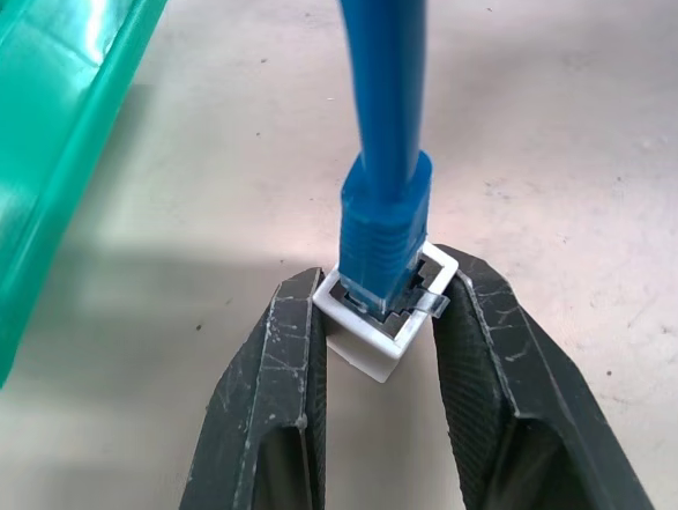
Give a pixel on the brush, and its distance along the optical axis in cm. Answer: No brush in this image.
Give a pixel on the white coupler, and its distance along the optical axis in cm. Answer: (364, 325), 7.9cm
